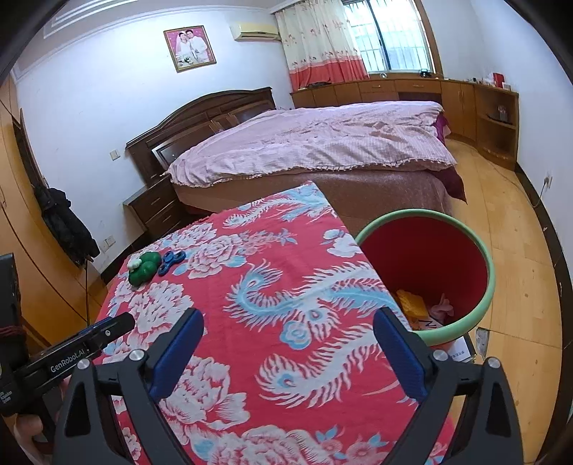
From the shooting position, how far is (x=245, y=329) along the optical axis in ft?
0.815

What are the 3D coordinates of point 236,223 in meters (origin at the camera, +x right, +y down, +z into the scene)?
(-0.107, -0.054, 0.458)

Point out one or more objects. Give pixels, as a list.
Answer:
- red bin (490, 275)

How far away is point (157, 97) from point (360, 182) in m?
2.204

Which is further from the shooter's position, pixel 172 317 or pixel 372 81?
pixel 372 81

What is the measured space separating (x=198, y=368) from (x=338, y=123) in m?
1.464

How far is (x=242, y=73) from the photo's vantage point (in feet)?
7.198

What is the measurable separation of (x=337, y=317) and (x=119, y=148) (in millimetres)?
2257

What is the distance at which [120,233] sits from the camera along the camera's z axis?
1658mm

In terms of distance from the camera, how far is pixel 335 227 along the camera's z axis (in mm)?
349

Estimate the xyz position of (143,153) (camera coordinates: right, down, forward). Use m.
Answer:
(-1.380, -0.909, 1.628)

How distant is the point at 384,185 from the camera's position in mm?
665

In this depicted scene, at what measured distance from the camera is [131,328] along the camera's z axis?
0.162m

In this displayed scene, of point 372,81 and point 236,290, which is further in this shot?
point 372,81

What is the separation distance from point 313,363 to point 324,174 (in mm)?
733

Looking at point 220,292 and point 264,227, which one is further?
point 264,227

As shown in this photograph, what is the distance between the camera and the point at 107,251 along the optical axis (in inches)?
61.94

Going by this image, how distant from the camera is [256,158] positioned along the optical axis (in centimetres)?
107.0
